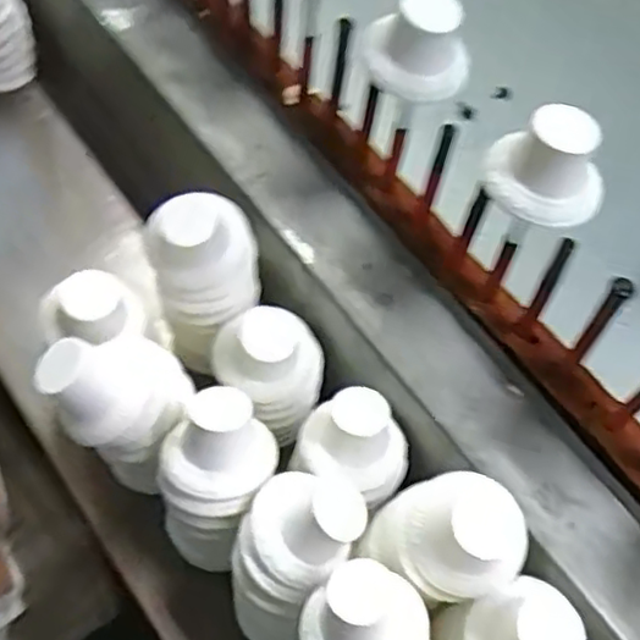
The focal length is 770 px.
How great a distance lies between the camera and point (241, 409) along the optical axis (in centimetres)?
65.3

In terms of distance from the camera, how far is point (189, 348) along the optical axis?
0.84m

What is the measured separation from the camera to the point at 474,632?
603 millimetres

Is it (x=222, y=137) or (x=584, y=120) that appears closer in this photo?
(x=584, y=120)

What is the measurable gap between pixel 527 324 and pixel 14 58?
2.506 ft

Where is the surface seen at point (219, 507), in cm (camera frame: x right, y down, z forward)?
(-8.3, 15.8, 66.3)

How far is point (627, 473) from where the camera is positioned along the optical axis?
668 millimetres

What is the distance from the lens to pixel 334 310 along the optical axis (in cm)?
76.2

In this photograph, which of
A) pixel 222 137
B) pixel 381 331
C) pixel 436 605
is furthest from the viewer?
pixel 222 137

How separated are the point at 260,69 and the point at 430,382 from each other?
42.5 centimetres

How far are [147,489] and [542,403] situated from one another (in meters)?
0.41

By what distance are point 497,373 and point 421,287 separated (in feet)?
0.37

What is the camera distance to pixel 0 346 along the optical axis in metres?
0.89

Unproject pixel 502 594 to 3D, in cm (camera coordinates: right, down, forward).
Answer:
(14.6, 21.8, 61.1)

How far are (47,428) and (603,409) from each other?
0.57m

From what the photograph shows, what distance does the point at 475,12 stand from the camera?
1371 mm

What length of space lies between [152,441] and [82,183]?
0.44 meters

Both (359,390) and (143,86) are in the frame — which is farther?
(143,86)

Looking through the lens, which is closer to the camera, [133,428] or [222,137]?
[133,428]

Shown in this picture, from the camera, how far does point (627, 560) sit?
2.099 feet

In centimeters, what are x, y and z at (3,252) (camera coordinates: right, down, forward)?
(-39.3, -8.6, 99.1)

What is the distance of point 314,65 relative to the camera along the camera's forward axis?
81.5 centimetres

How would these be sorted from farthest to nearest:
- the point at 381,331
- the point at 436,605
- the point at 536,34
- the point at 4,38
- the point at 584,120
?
the point at 536,34
the point at 4,38
the point at 381,331
the point at 436,605
the point at 584,120
